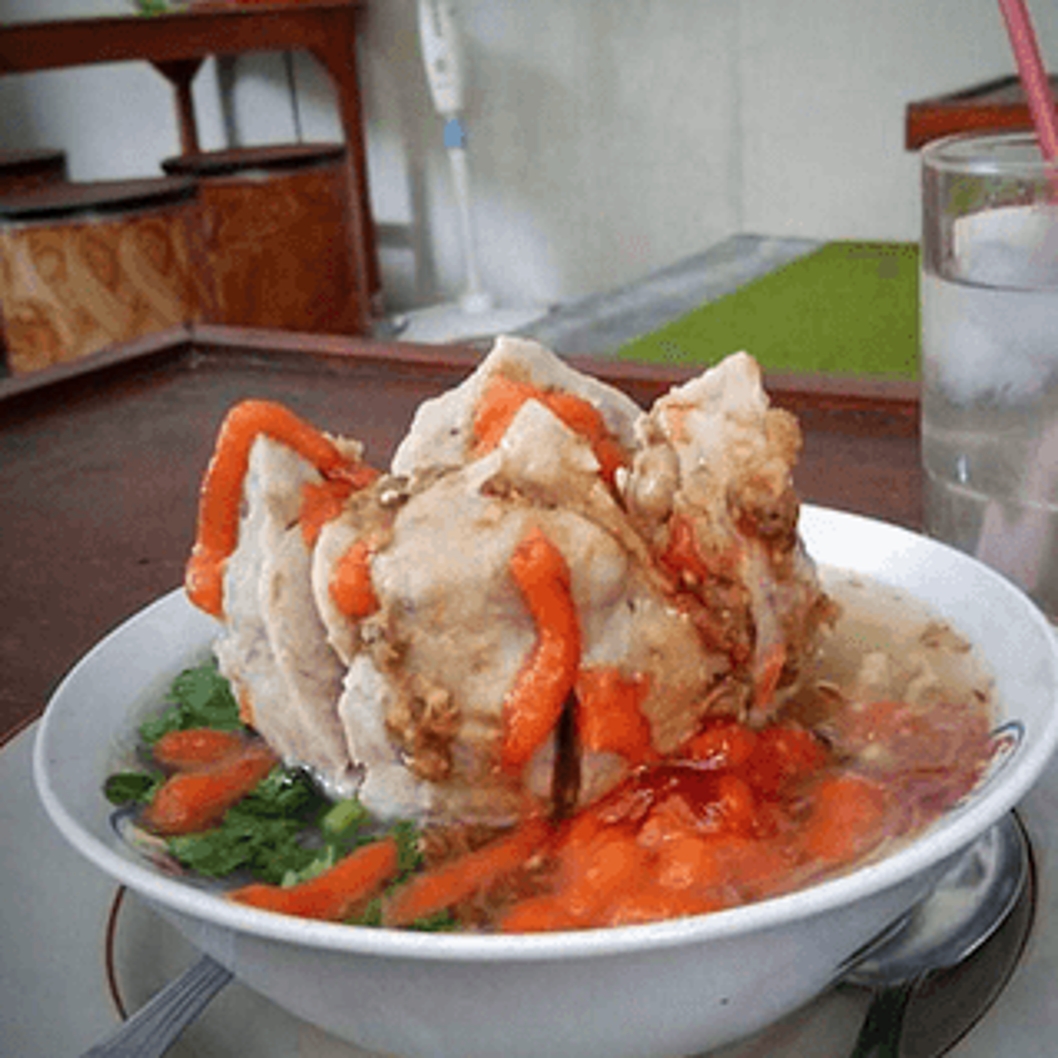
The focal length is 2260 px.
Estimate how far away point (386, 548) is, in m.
0.409
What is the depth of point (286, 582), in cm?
42.0
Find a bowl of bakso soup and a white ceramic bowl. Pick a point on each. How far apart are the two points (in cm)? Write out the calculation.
Bowl of bakso soup: at (545, 727), depth: about 40.3 cm
White ceramic bowl: at (565, 976), depth: about 34.6 cm
Gap in the image plane: about 3.6 cm
Depth gap = 40.3 - 34.6 = 5.7 cm
Distance = sqrt(gap in the image plane^2 + depth gap^2) = sqrt(3.6^2 + 5.7^2) = 6.7 cm
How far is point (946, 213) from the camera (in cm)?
53.3
